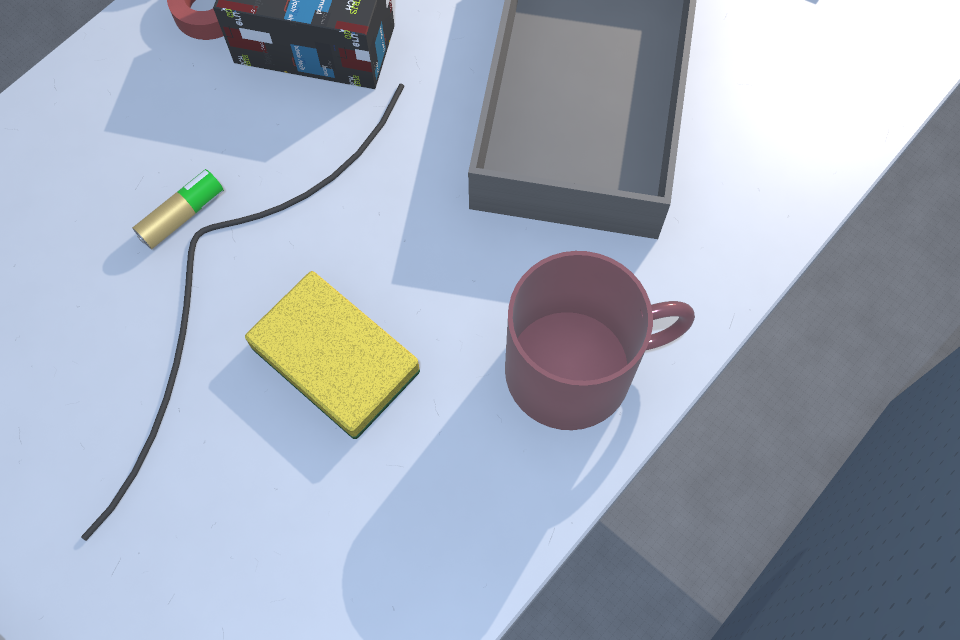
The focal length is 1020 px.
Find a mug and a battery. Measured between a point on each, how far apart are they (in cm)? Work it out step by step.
Mug: pixel (581, 337), depth ≈ 73.4 cm
Battery: pixel (178, 209), depth ≈ 75.6 cm
Gap in the image plane ≈ 31.0 cm
Depth gap = 75.6 - 73.4 = 2.2 cm
Straight-line distance = sqrt(gap in the image plane^2 + depth gap^2) = sqrt(31.0^2 + 2.2^2) = 31.1 cm
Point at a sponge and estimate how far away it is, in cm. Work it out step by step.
Pixel: (333, 354)
Edges: (277, 303), (390, 403)
Apparent size = sqrt((390 - 277)^2 + (403 - 303)^2) = 151 px
Real size ≈ 10.8 cm
Depth = focal length * real size / apparent size = 1020 * 10.8 / 151 = 73.0 cm
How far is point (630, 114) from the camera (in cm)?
80.3
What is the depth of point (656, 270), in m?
0.76
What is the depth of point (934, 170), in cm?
186.6
